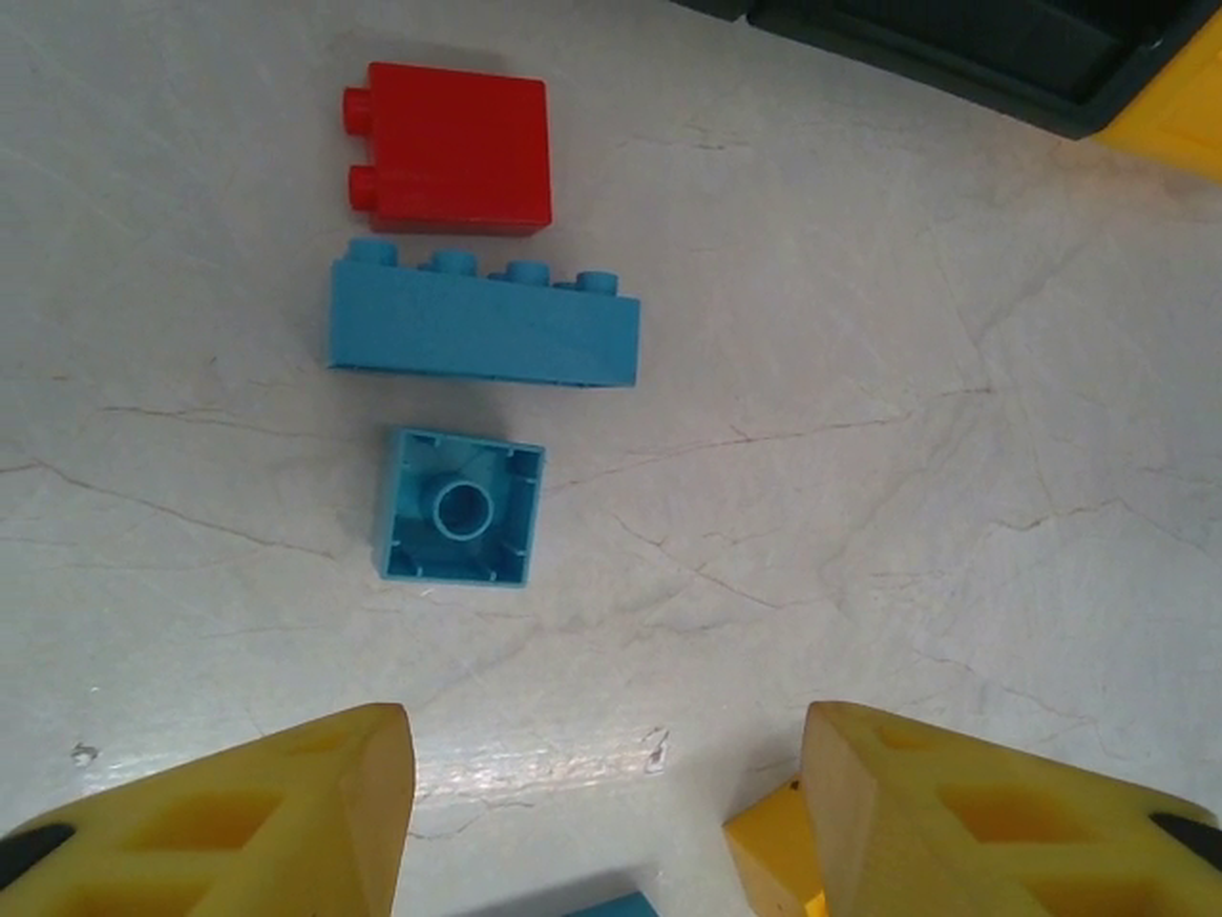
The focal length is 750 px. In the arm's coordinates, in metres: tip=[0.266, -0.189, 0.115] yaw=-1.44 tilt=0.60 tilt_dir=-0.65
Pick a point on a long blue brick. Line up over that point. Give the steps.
Long blue brick: at (482, 325)
Going straight down, the gripper lands at: (429, 592)
Offset right in the image ≈ 0.004 m
Offset up in the image ≈ 0.060 m
Image right, in the arm's axes = (cos(yaw), sin(yaw)) = (cos(-1.44), sin(-1.44)) = (0.130, -0.991)
Image up, in the arm's axes = (-sin(yaw), cos(yaw)) = (0.991, 0.130)
Move = offset right · image right + offset up · image up = 0.004 · (0.130, -0.991) + 0.060 · (0.991, 0.130) = (0.060, 0.004) m
Goal = tip + move = (0.266, -0.189) + (0.060, 0.004) = (0.326, -0.185) m
Distance to move = √(0.060² + 0.004²) = 0.060 m
Lined up already (within 0.02 m)? 0.060 ≥ 0.02, so no
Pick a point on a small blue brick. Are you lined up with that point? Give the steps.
Small blue brick: at (461, 505)
Going straight down, the gripper lands at: (429, 592)
Offset right in the image ≈ 0.005 m
Offset up in the image ≈ 0.023 m
Image right, in the arm's axes = (cos(yaw), sin(yaw)) = (cos(-1.44), sin(-1.44)) = (0.130, -0.991)
Image up, in the arm's axes = (-sin(yaw), cos(yaw)) = (0.991, 0.130)
Move = offset right · image right + offset up · image up = 0.005 · (0.130, -0.991) + 0.023 · (0.991, 0.130) = (0.023, -0.002) m
Goal = tip + move = (0.266, -0.189) + (0.023, -0.002) = (0.289, -0.191) m
Distance to move = √(0.023² + (-0.002)²) = 0.023 m
Lined up (within 0.02 m)? 0.023 ≥ 0.02, so no
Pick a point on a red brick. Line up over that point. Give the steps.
Red brick: at (453, 151)
Going straight down, the gripper lands at: (429, 592)
Offset right in the image ≈ 0.002 m
Offset up in the image ≈ 0.099 m
Image right, in the arm's axes = (cos(yaw), sin(yaw)) = (cos(-1.44), sin(-1.44)) = (0.130, -0.991)
Image up, in the arm's axes = (-sin(yaw), cos(yaw)) = (0.991, 0.130)
Move = offset right · image right + offset up · image up = 0.002 · (0.130, -0.991) + 0.099 · (0.991, 0.130) = (0.098, 0.011) m
Goal = tip + move = (0.266, -0.189) + (0.098, 0.011) = (0.364, -0.178) m
Distance to move = √(0.098² + 0.011²) = 0.099 m
Lined up already (within 0.02 m)? 0.099 ≥ 0.02, so no
